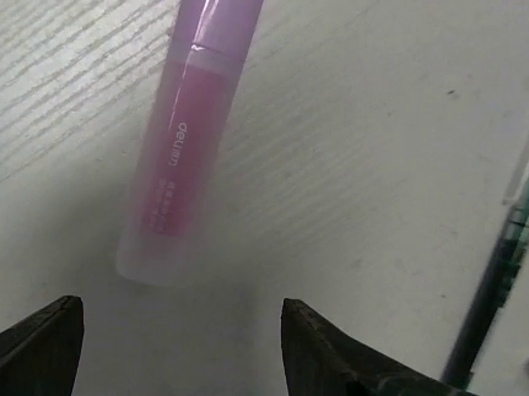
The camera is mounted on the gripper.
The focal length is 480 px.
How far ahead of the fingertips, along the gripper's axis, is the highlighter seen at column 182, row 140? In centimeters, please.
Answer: Approx. 4.3 cm.
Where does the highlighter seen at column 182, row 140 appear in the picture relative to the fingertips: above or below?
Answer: Above.
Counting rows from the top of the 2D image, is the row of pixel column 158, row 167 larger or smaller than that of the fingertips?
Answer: Smaller.
